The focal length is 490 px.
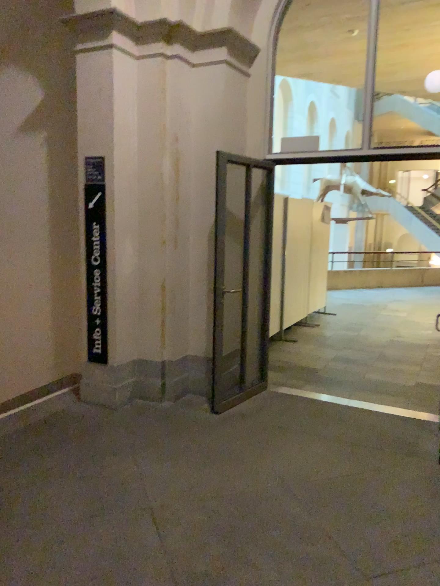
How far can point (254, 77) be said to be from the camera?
14.2 ft

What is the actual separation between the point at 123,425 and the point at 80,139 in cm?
229

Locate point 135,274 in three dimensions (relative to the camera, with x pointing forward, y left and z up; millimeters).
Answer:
(4176, 733, 142)

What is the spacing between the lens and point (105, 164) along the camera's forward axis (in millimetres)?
3975

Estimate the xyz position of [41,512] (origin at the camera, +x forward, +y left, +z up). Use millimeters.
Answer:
(2643, 972, -1200)

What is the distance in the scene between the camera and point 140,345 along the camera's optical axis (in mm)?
4262

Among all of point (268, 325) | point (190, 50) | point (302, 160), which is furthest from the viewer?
point (268, 325)

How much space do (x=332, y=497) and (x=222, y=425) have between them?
3.87ft

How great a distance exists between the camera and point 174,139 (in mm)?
4078

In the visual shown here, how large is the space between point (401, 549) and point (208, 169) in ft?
10.4

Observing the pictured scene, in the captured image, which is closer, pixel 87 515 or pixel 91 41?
pixel 87 515

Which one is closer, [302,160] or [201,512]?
[201,512]

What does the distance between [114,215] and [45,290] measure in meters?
1.10

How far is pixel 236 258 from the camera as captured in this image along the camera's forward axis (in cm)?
455

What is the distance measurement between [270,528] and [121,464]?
1101mm

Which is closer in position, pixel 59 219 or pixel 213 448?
pixel 213 448

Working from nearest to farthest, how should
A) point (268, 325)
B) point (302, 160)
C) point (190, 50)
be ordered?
point (190, 50)
point (302, 160)
point (268, 325)

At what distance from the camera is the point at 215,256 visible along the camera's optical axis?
4418mm

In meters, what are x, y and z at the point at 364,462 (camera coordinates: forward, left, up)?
(3.28, -0.96, -1.15)

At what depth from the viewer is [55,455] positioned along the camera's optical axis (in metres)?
3.27

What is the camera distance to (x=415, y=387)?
475 cm

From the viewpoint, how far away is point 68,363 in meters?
4.81

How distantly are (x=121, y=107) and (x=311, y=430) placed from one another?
117 inches
